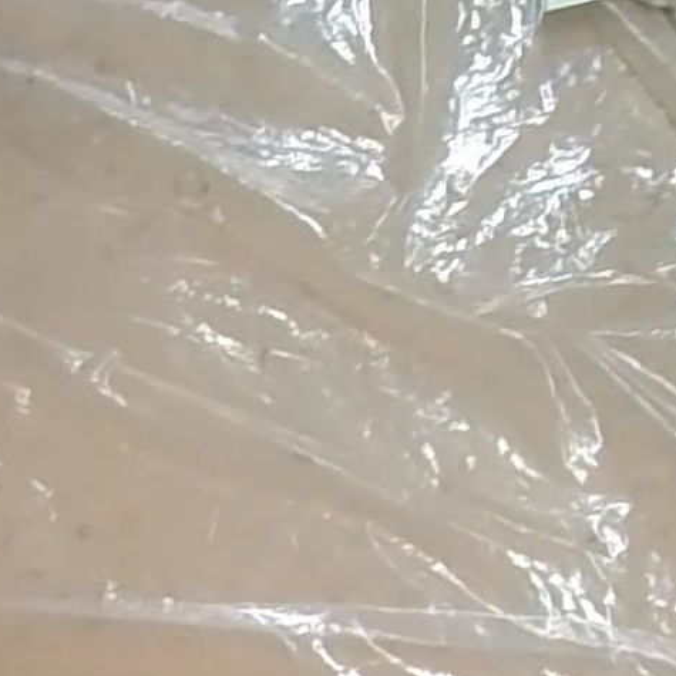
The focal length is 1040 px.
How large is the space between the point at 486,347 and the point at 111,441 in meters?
0.139

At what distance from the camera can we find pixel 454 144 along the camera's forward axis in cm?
45.2

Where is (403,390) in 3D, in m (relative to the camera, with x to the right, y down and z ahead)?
(0.024, 0.019, 0.379)

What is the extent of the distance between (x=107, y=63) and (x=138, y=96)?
2.3cm

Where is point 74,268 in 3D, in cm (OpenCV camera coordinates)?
(-10.4, -2.7, 41.7)

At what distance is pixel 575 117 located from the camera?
45.7 cm

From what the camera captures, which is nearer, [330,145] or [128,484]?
[128,484]

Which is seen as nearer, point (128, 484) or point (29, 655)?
point (29, 655)

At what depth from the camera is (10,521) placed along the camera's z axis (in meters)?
0.350

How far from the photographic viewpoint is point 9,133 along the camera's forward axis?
461 millimetres

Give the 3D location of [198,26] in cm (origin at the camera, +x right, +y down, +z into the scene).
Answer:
(-6.4, -14.3, 49.2)

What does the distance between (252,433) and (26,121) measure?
0.625ft

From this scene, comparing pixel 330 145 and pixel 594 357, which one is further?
pixel 330 145

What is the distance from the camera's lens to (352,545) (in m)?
0.343

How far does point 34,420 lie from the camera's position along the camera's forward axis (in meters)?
0.374

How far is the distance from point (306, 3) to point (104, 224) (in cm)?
15.6

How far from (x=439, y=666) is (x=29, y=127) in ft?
0.965

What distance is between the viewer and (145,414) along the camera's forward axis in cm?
37.6

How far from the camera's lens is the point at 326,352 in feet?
1.284

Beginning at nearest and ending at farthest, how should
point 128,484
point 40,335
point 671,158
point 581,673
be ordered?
point 581,673, point 128,484, point 40,335, point 671,158

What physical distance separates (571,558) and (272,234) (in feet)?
0.560

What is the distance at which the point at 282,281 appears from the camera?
0.407 metres

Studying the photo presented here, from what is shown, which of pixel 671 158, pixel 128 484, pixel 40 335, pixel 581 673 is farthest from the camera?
pixel 671 158
